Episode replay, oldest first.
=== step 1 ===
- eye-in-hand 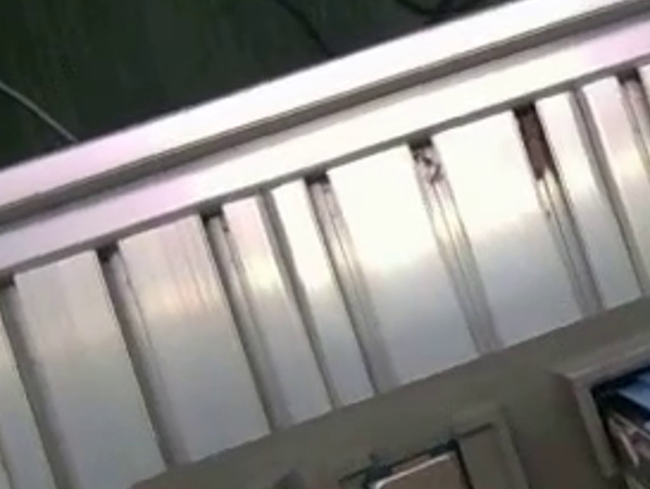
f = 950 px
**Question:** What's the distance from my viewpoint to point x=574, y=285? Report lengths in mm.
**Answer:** ~334 mm.

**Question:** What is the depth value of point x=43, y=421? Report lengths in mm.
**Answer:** ~363 mm.

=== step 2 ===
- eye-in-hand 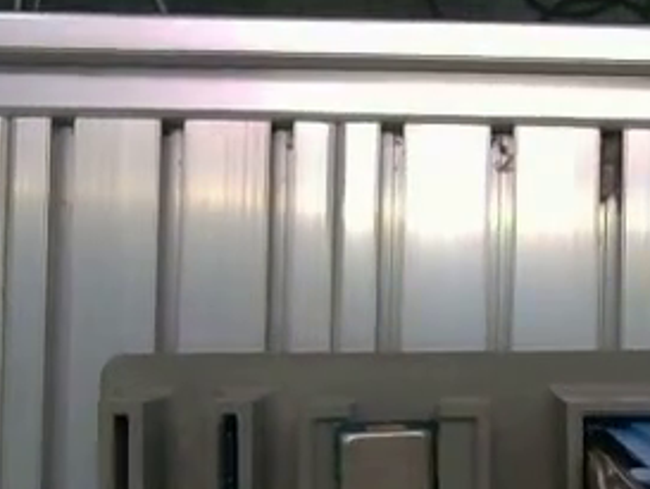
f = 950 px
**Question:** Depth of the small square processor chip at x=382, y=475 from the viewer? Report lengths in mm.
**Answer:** ~320 mm.

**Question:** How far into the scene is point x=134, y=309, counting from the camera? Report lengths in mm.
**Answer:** ~358 mm.

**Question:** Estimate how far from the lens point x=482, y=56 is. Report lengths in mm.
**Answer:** ~344 mm.

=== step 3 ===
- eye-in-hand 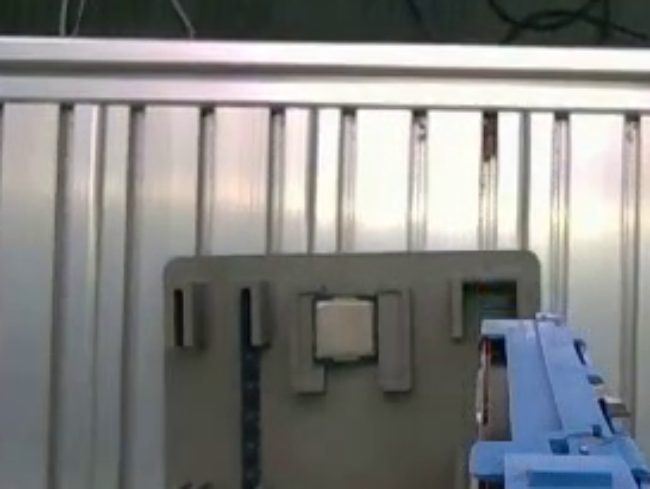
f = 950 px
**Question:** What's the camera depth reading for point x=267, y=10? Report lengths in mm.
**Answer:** ~1447 mm.

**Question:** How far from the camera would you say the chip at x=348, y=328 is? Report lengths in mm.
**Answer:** ~516 mm.

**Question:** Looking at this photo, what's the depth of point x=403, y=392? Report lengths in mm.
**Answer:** ~515 mm.

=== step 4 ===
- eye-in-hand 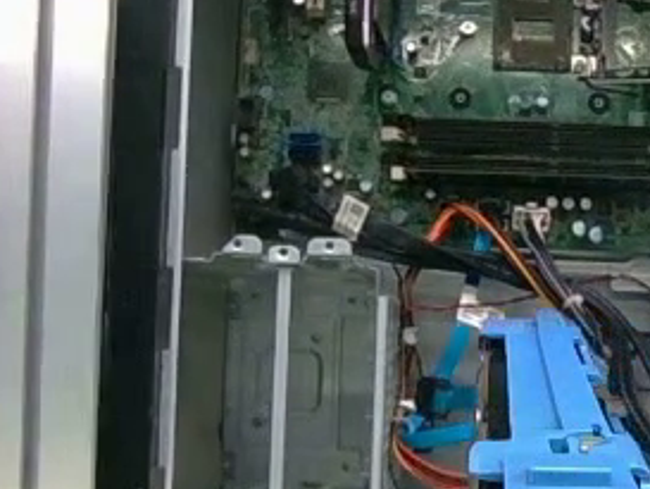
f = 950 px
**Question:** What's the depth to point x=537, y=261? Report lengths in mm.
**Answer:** ~446 mm.

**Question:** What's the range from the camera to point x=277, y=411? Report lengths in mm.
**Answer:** ~372 mm.

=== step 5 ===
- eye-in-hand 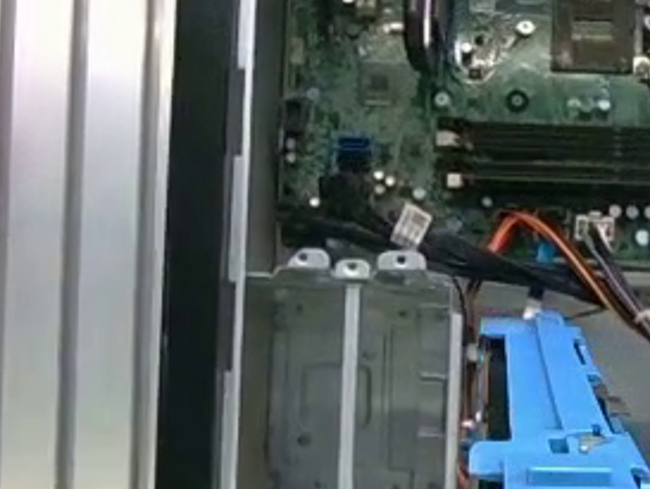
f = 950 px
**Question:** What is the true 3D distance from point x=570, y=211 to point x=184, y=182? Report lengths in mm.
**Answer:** ~207 mm.

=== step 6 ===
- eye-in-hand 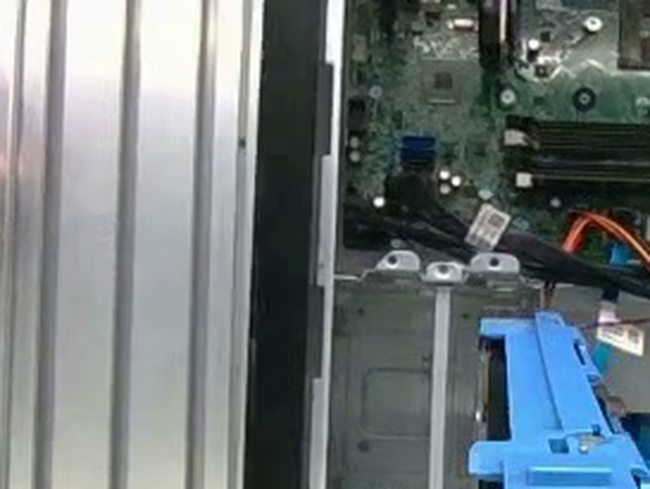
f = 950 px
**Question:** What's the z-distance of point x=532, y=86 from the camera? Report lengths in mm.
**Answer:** ~469 mm.

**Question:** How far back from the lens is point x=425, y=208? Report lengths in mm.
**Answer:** ~417 mm.

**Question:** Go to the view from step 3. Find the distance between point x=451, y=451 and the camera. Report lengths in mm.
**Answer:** ~509 mm.

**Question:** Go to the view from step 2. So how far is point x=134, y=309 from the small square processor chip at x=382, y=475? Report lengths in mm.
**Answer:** ~110 mm.

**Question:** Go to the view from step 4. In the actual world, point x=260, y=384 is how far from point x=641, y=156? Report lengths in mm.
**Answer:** ~240 mm.

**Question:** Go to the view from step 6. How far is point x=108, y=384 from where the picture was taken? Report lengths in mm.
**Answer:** ~515 mm.

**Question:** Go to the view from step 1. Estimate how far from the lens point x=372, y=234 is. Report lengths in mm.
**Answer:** ~347 mm.

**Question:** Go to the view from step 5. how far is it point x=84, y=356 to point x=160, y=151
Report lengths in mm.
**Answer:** ~117 mm.

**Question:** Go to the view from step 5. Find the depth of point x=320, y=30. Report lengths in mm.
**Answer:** ~500 mm.

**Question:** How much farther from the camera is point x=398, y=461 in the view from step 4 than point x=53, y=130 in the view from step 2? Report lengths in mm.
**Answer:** 57 mm.

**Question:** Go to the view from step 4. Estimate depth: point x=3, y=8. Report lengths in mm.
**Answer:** ~580 mm.

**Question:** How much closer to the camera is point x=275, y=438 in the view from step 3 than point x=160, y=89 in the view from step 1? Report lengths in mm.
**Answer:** 733 mm.

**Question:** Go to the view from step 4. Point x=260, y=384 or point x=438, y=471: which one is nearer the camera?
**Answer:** Point x=438, y=471.

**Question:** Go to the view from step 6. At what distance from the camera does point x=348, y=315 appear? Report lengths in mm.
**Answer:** ~488 mm.

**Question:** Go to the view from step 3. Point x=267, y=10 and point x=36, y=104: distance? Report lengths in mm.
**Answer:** ~912 mm.

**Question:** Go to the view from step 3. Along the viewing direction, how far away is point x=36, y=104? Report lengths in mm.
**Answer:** ~577 mm.

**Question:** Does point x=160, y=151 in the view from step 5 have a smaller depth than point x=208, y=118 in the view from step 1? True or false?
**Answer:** False.

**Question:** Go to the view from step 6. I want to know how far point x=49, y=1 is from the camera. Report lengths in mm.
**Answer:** ~537 mm.

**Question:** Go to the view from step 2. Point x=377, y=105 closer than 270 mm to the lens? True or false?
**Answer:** False.

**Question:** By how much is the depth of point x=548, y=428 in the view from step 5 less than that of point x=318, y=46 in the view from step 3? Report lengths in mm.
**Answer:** 415 mm.

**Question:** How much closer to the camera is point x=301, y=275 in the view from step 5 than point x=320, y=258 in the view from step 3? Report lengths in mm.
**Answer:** 175 mm.

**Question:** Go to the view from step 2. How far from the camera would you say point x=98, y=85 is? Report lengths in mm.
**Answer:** ~366 mm.

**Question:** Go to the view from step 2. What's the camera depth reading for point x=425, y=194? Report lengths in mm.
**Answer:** ~344 mm.

